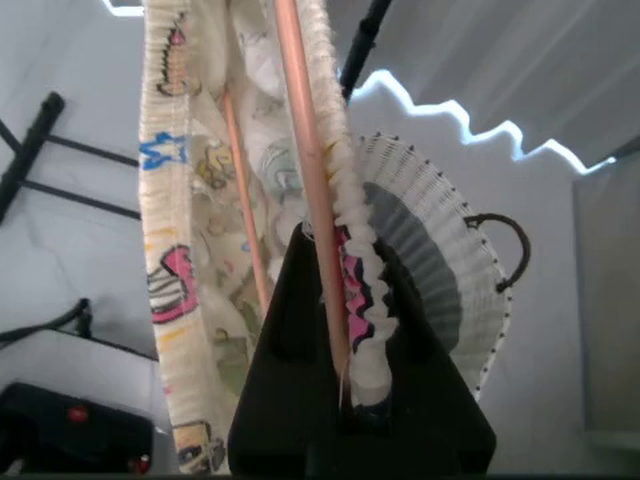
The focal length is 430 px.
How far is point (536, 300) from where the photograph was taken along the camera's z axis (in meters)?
1.274

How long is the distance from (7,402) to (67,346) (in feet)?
0.447

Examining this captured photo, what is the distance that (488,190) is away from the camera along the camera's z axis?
1355 mm

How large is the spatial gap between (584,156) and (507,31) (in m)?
0.567

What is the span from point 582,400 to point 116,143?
1.439 metres

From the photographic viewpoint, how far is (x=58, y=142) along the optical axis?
1101 mm

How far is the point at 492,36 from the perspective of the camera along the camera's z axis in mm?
1128

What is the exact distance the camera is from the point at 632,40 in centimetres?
105.8

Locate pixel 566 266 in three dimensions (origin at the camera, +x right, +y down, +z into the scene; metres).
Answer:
(0.735, 0.078, 1.340)

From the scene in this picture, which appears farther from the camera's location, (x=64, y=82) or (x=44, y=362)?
(x=64, y=82)

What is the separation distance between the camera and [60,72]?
3.806ft

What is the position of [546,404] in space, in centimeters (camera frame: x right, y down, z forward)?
(60.0, 43.9, 118.6)

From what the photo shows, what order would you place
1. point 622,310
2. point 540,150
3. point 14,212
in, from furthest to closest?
point 540,150 > point 622,310 > point 14,212

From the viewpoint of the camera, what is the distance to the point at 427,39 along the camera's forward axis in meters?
1.175

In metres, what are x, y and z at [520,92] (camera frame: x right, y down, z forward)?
(0.570, -0.421, 1.269)

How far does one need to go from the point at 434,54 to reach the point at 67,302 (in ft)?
3.754

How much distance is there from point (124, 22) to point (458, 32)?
946 mm

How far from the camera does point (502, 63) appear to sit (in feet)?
3.914

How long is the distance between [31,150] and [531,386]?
1444 millimetres

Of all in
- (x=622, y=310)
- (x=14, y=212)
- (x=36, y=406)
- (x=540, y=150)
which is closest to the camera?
(x=36, y=406)

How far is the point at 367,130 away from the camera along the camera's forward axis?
1319mm

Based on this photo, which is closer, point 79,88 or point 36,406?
point 36,406
